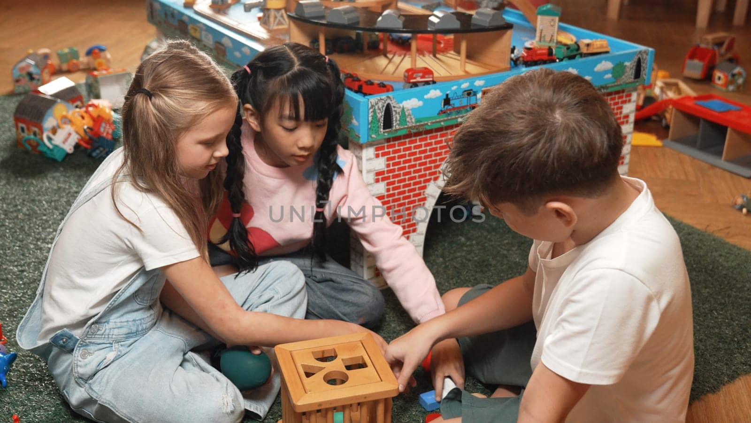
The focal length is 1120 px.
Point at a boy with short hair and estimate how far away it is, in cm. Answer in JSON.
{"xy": [566, 276], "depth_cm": 161.4}
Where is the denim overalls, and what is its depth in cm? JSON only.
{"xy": [156, 348], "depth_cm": 189.2}
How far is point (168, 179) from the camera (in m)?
1.793
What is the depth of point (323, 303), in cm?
214.4
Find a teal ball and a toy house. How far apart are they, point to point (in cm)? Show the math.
Teal ball: at (245, 367), depth ≈ 191.2 cm
Toy house: at (40, 123), depth ≈ 280.2 cm
Difference across the image ≈ 78.5 cm
Depth difference = 280.2 - 191.2 = 89.0 cm
Total distance = sqrt(difference across the image^2 + depth difference^2) = sqrt(78.5^2 + 89.0^2) = 118.7 cm
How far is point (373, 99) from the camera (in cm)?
212.0
